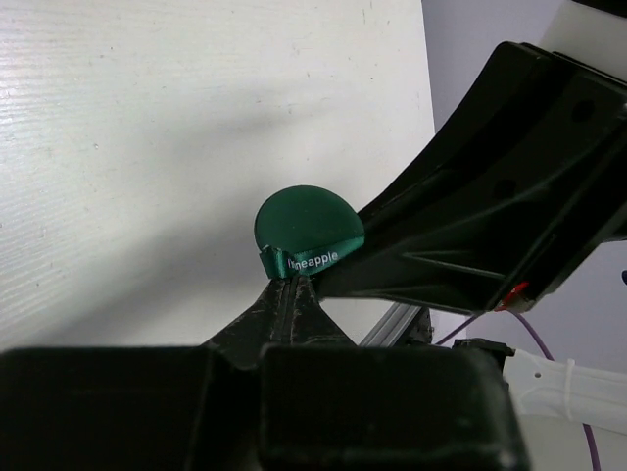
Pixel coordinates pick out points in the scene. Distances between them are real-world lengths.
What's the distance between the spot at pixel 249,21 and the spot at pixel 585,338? ~74.3 cm
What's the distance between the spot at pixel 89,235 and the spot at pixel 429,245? ~18.7 cm
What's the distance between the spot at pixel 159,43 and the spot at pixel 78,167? ~9.8 cm
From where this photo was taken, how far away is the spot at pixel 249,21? Depth: 30.8 cm.
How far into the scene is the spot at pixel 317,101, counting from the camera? It's 38.6 cm away.
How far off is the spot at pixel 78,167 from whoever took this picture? Depth: 21.4 cm.
